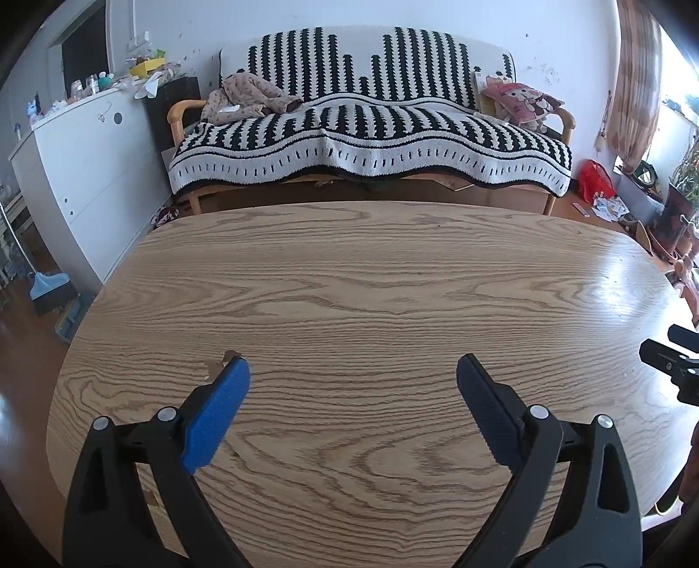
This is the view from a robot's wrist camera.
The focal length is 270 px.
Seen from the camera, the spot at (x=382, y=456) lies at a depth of 6.8 in.
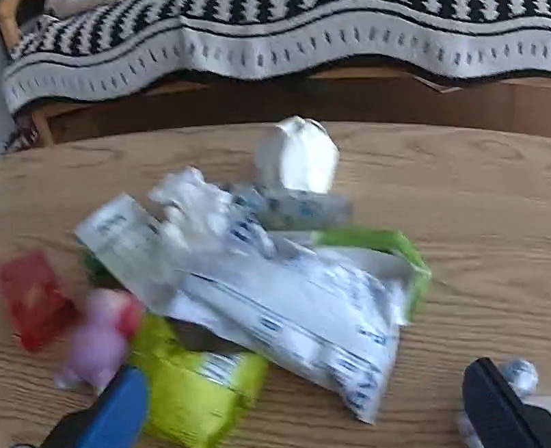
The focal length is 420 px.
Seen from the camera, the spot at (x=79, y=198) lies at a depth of 16.3 in.
